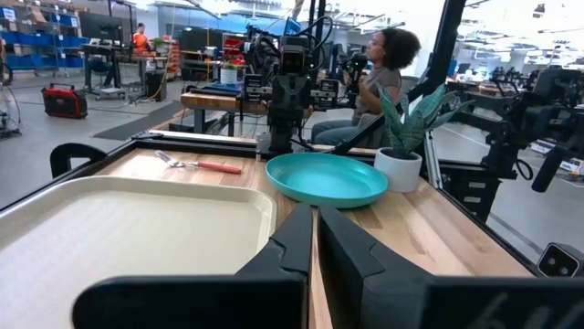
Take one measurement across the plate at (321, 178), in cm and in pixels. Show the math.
Real size ~ 24.3 cm
Edges: (266, 173), (387, 187)
Size in the image = sqrt((387 - 266)**2 + (187 - 173)**2) = 122 px
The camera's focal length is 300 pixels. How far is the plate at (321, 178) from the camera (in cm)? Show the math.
Depth = focal length * real size / size in the image = 300 * 24.3 / 122 = 59.8 cm
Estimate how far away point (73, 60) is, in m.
5.125
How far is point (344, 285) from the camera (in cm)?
6.9
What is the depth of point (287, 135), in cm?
74.9
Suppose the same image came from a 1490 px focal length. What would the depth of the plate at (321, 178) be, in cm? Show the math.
Depth = focal length * real size / size in the image = 1490 * 24.3 / 122 = 296.8 cm
